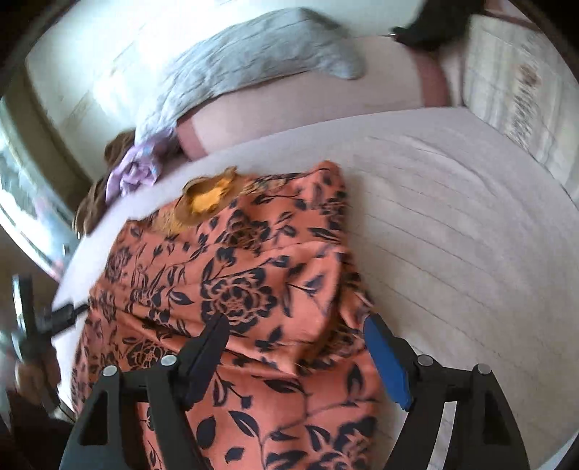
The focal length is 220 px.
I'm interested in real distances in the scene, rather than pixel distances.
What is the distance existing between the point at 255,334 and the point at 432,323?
0.502 ft

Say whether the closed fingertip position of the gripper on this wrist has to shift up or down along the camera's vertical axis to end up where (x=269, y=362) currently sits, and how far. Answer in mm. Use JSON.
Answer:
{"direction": "down", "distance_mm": 45}

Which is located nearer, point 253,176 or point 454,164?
point 454,164

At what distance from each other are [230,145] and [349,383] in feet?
2.082

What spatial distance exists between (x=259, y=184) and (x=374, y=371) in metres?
0.297

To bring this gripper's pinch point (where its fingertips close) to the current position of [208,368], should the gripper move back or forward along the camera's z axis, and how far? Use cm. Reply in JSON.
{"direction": "back", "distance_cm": 5.2}

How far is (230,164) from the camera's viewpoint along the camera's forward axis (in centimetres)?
44.4

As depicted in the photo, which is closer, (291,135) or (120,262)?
(120,262)

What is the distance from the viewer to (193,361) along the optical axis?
0.231ft

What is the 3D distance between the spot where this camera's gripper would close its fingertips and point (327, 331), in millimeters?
53

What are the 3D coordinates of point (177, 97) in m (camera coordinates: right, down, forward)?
(-0.306, -0.423, 0.423)

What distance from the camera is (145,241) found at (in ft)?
1.108

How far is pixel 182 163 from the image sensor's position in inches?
22.41

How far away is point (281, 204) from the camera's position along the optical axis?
11.28 inches

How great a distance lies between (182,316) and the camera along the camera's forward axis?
0.206m

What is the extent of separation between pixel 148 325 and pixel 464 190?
1.395ft

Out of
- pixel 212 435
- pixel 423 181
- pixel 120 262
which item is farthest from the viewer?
pixel 120 262

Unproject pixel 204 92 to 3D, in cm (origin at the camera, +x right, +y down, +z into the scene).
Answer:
(-22.9, -42.3, 42.9)

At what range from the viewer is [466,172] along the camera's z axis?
0.764 feet

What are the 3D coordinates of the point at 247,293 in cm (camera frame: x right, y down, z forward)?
(-4.2, 3.5, 20.2)

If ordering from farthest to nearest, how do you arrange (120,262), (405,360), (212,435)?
(120,262) → (212,435) → (405,360)

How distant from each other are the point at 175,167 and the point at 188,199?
290 millimetres

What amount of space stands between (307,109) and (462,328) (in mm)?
563

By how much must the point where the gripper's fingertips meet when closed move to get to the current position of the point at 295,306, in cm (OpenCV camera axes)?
(0.1, 0.7, 5.8)

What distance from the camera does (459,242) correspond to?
182 millimetres

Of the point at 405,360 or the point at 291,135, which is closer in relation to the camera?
the point at 405,360

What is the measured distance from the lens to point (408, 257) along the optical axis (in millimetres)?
194
